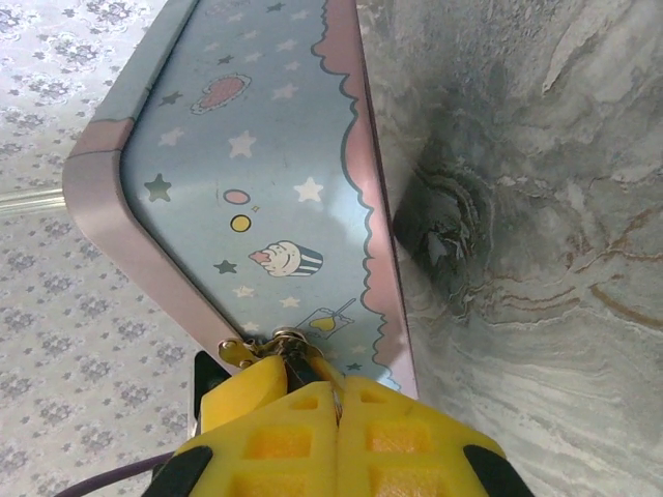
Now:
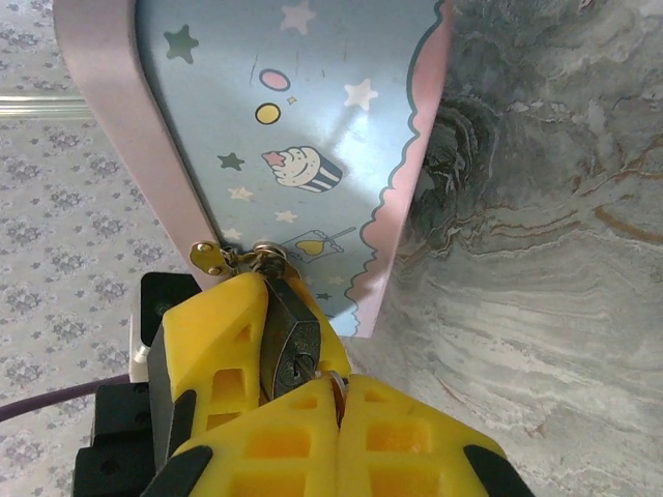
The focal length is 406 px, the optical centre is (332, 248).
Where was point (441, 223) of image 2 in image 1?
[457, 289]
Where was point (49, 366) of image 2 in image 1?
[118, 431]
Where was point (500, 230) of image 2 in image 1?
[510, 301]
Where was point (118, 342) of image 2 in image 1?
[179, 404]
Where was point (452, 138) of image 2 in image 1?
[455, 207]
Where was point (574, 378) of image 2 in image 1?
[602, 466]
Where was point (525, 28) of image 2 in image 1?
[501, 107]
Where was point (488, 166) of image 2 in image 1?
[489, 236]
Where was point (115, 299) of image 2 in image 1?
[175, 363]
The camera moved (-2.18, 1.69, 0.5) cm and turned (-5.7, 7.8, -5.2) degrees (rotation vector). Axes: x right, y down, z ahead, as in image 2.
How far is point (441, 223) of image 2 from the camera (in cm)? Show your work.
In image 1: (457, 289)
Lens distortion: small
Corrected for the turn = (457, 289) rotated by (5.7, -7.8, 5.2) degrees = (396, 256)
Shift in x = 396 − 441 = -45 px
Pixels from centre = 396 − 332 = 64 px
Depth = (focal length × move right − pixels from centre × move ahead) / shift = (406 × (-2.18) − 64 × 0.5) / (-45) = (-885.08 − 32) / (-45) = -917.08 / (-45) = 20.4 cm
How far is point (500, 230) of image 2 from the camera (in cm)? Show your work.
In image 1: (510, 301)
Lens distortion: small
Corrected for the turn = (510, 301) rotated by (5.7, -7.8, 5.2) degrees = (443, 271)
Shift in x = 443 − 500 = -57 px
Pixels from centre = 443 − 332 = 111 px
Depth = (focal length × move right − pixels from centre × move ahead) / shift = (406 × (-2.18) − 111 × 0.5) / (-57) = (-885.08 − 55.5) / (-57) = -940.58 / (-57) = 16.5 cm
